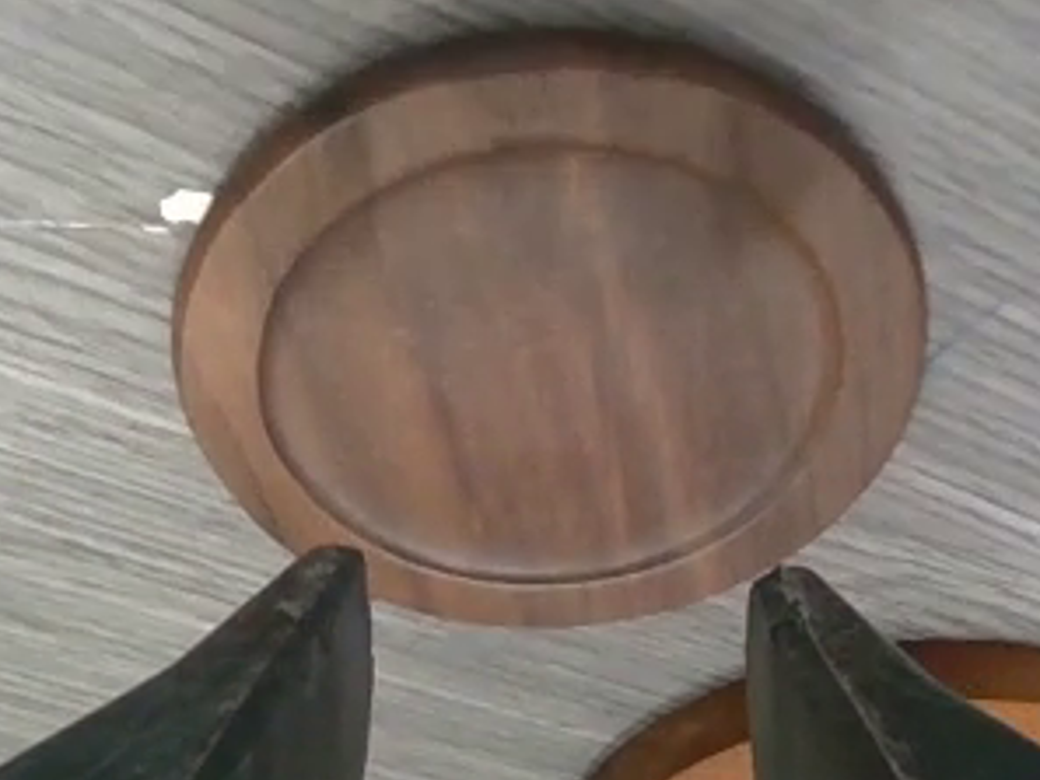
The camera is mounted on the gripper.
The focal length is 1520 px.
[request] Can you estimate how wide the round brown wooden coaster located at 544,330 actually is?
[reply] I'd put it at 8.7 cm.
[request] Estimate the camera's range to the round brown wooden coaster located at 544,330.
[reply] Approximately 17.8 cm.
